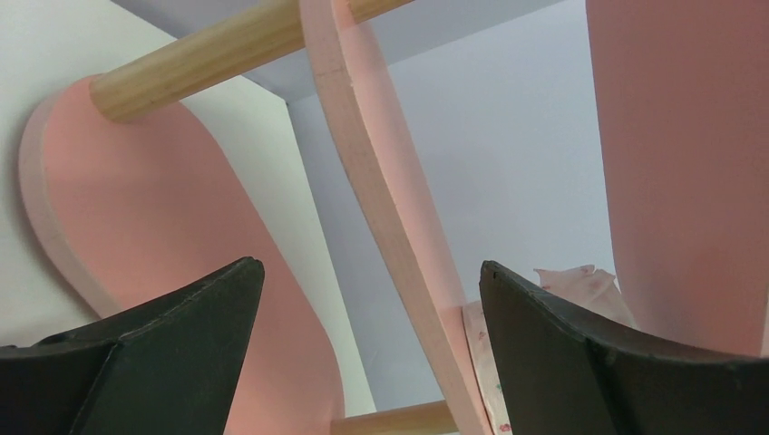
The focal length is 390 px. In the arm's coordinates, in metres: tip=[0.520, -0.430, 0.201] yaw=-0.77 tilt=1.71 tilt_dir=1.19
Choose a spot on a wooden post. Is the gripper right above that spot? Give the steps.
Wooden post: at (255, 36)
Spot straight below the gripper: (67, 359)
Offset right in the picture ≈ -0.095 m, ignoring height (the point only appears right of the landing spot because of the viewpoint)
Offset up in the picture ≈ 0.108 m
Picture right, in the arm's axes = (cos(yaw), sin(yaw)) = (cos(-0.77), sin(-0.77)) = (0.718, -0.696)
Picture up, in the arm's axes = (-sin(yaw), cos(yaw)) = (0.696, 0.718)
Move = offset right · picture right + offset up · picture up = -0.095 · (0.718, -0.696) + 0.108 · (0.696, 0.718) = (0.007, 0.144) m
Target = tip + move = (0.520, -0.430) + (0.007, 0.144) = (0.527, -0.286) m
Length of the move = √(0.007² + 0.144²) = 0.144 m
Lined up (within 0.02 m)? 0.144 ≥ 0.02, so no
